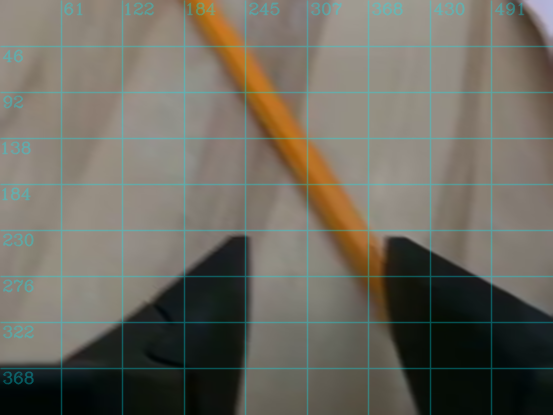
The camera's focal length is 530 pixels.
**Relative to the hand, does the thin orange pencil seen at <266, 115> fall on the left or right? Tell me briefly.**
left

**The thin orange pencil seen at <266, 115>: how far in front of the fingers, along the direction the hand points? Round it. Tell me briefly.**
3 cm ahead.

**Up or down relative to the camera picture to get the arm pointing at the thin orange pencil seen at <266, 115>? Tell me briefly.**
Direction: up.

